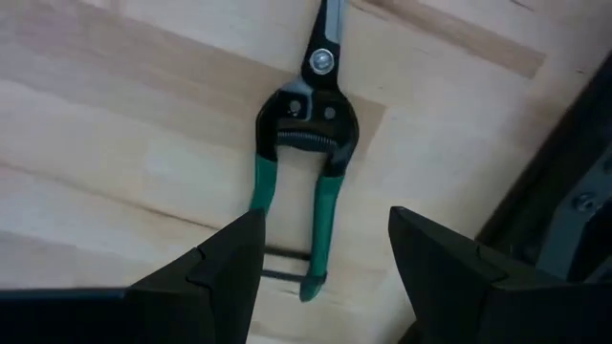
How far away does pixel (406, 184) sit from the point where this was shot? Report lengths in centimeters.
I'd say 16.0 cm.
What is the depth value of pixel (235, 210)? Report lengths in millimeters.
About 168 mm.
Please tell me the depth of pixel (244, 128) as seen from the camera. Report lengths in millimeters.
It's roughly 147 mm from the lens.
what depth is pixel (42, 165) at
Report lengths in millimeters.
It's about 157 mm away.
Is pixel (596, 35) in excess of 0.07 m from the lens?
Yes
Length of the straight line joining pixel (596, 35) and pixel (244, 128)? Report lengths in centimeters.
Estimated: 15.4 cm.
